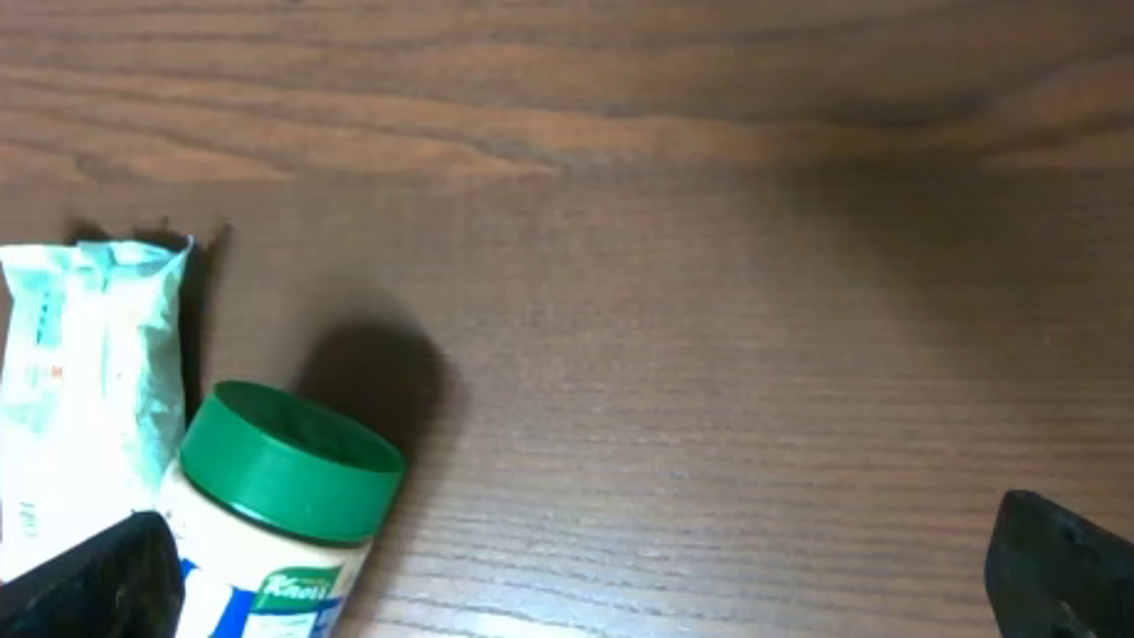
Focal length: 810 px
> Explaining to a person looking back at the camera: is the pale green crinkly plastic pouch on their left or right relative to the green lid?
Right
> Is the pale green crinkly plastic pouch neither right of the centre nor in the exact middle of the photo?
Yes
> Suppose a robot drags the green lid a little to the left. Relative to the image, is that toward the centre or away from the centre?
Away from the centre
